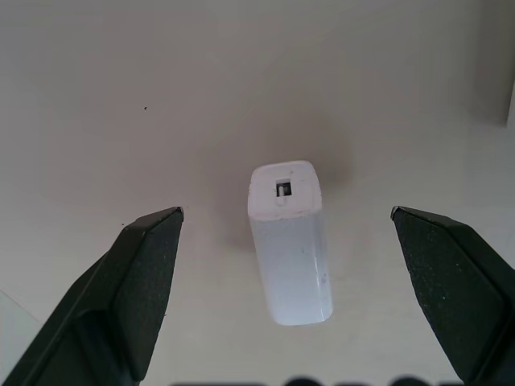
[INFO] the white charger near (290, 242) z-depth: 0.091 meters
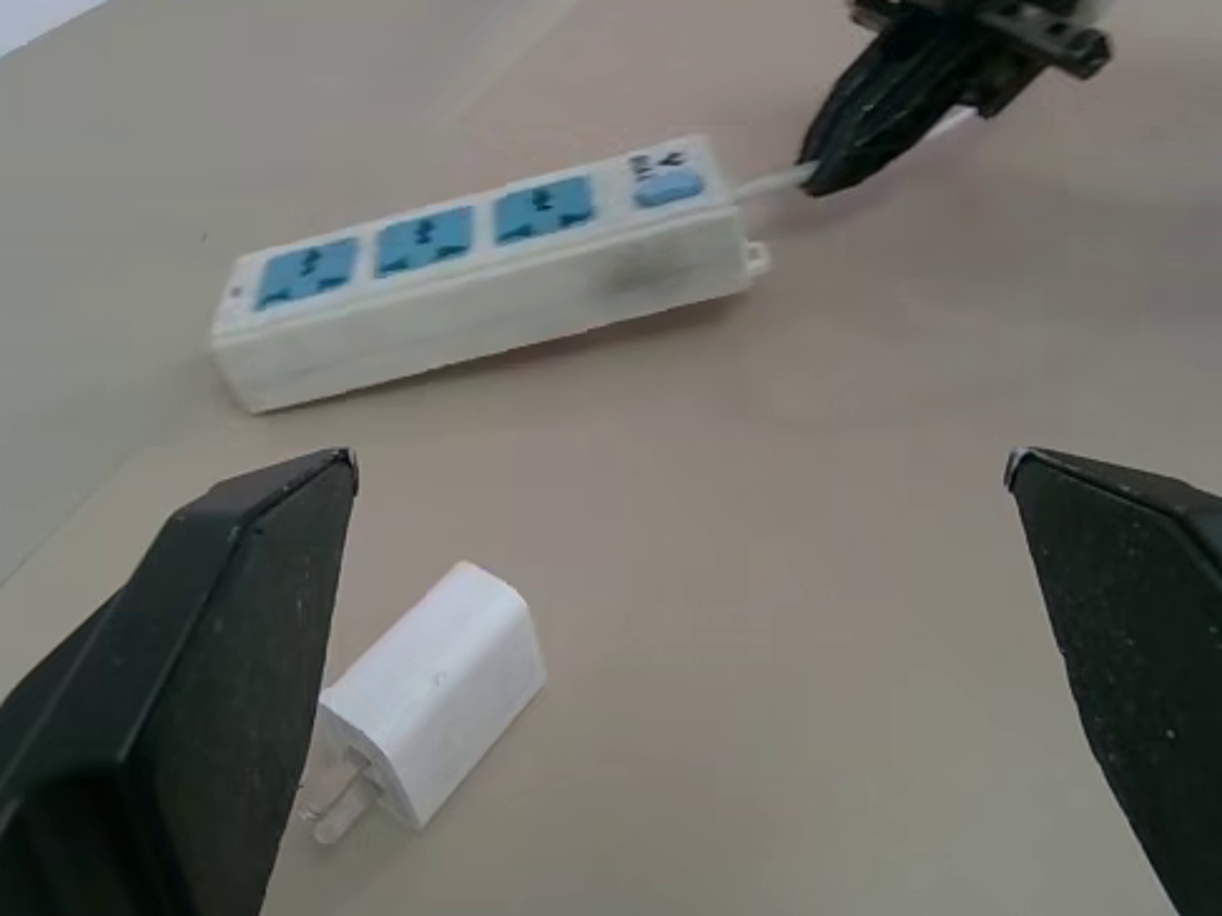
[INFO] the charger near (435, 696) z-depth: 0.206 meters
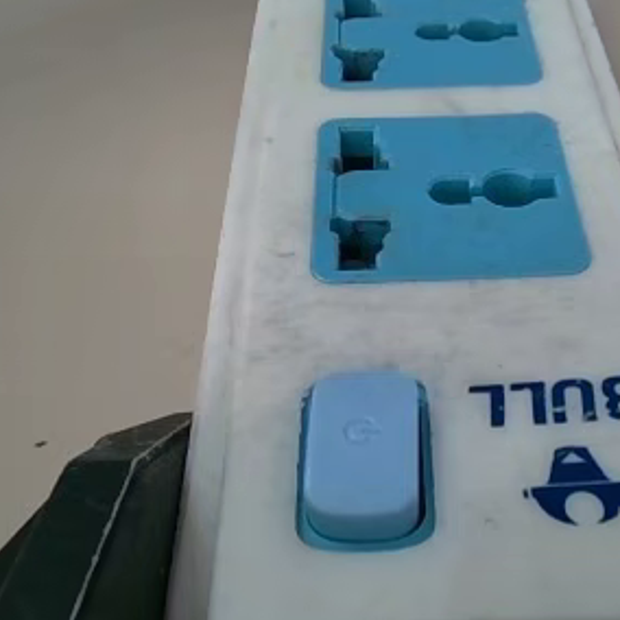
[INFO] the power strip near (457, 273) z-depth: 0.097 meters
